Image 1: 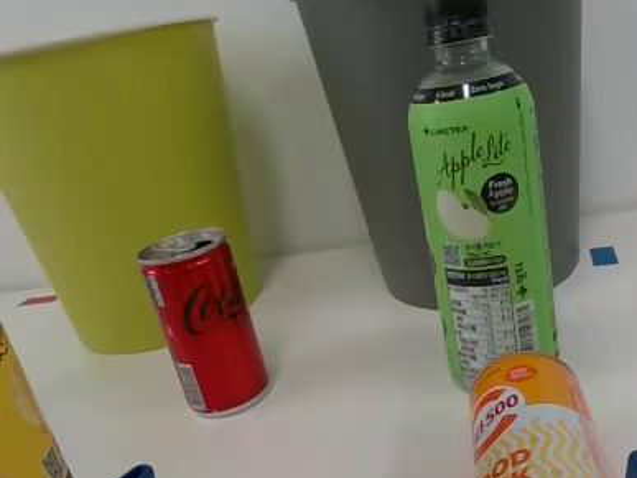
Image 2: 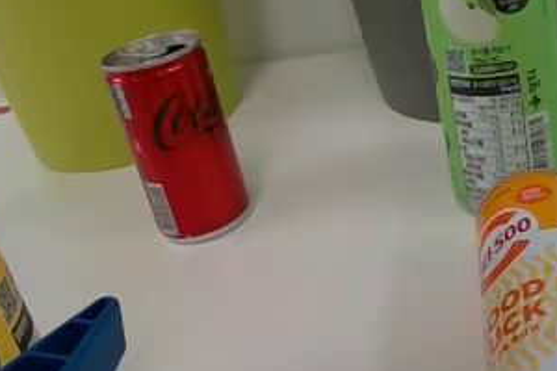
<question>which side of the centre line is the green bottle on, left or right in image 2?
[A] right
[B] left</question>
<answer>A</answer>
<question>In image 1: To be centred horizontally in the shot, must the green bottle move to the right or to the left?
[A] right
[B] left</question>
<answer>B</answer>
